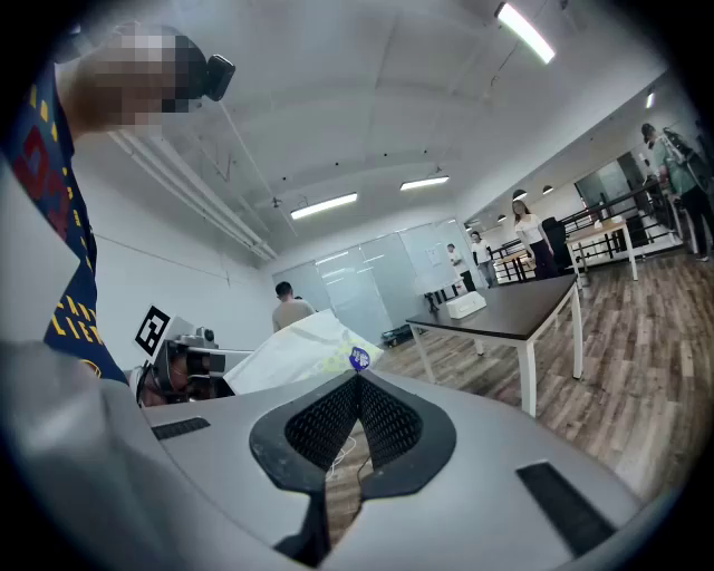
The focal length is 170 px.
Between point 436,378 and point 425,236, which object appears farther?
point 425,236

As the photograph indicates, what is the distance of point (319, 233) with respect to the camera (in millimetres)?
3778

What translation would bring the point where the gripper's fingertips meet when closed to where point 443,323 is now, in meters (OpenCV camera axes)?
(0.565, 0.187, 0.910)

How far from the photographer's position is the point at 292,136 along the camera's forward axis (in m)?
1.951

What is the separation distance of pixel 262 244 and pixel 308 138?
193.8 centimetres

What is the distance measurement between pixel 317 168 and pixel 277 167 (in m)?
0.758

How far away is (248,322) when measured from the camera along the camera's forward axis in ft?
7.742

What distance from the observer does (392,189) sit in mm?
4072

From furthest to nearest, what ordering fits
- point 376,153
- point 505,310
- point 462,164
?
point 462,164 > point 376,153 > point 505,310

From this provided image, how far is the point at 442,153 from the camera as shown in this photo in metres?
3.222

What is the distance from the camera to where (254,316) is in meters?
2.633

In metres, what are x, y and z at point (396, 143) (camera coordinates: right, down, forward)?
(0.782, -2.893, 2.737)

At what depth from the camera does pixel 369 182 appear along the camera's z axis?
11.183 feet

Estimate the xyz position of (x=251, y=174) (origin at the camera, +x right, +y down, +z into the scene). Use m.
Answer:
(-1.788, -1.903, 2.255)

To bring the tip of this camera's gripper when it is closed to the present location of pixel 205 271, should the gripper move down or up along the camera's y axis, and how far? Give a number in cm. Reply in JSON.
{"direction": "up", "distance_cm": 25.5}

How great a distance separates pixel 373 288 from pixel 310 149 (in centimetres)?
298.2

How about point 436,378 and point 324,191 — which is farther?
point 324,191

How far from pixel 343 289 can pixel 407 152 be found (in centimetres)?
339.1

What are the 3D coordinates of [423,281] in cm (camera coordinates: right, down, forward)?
(58.6, -4.9, 144.6)

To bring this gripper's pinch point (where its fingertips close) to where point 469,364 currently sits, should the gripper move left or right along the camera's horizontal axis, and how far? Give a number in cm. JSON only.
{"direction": "right", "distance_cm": 121.7}

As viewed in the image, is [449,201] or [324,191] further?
[449,201]

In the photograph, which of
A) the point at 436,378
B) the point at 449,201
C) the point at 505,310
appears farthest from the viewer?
the point at 449,201

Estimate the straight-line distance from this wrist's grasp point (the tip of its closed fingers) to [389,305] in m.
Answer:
3.760

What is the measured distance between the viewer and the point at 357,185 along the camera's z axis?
11.104 ft

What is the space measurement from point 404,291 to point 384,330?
1.016 meters

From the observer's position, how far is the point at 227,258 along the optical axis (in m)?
2.356

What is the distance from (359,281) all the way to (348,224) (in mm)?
1401
